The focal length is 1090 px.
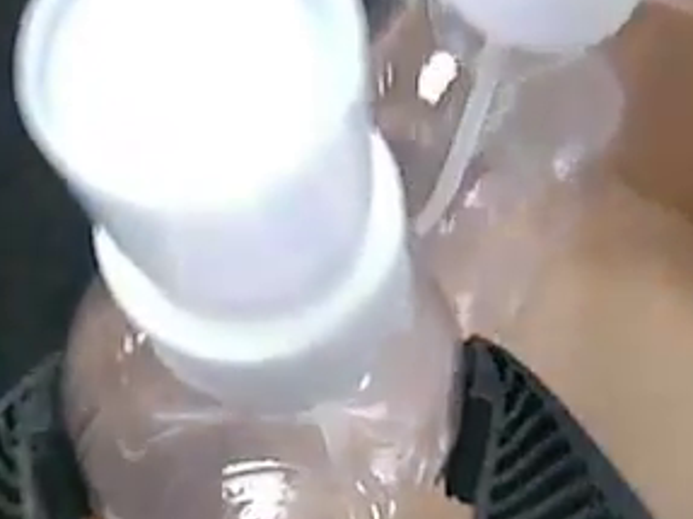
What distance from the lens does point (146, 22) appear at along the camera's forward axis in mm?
66

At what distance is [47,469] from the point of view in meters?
0.11

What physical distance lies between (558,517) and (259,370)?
3.3cm

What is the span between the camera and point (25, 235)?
22.7 centimetres

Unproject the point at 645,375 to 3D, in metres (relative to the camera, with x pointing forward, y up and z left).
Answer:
(0.218, -0.023, -0.059)

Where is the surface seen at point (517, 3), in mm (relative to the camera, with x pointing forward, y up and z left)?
(135, 32, -21)

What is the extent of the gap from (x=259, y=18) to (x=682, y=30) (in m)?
0.16

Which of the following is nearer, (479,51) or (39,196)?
(479,51)

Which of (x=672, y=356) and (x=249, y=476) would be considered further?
(x=672, y=356)

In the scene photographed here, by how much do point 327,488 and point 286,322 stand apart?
0.03m

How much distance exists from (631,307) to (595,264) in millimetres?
12

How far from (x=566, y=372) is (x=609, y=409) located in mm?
11

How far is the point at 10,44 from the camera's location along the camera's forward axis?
253 mm

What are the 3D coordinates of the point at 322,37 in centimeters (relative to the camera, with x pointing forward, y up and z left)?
(6.6, 1.3, 0.1)

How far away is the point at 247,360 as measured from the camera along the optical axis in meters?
0.09

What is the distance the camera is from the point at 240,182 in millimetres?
64

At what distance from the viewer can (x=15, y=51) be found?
0.827ft

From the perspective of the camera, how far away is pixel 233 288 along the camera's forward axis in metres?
0.08

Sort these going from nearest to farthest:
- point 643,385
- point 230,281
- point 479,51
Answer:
point 230,281
point 479,51
point 643,385

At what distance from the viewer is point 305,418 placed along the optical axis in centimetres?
10.5

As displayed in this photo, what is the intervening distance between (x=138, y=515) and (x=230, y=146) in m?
0.06

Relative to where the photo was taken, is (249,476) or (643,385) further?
(643,385)

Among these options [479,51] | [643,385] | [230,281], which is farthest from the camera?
[643,385]
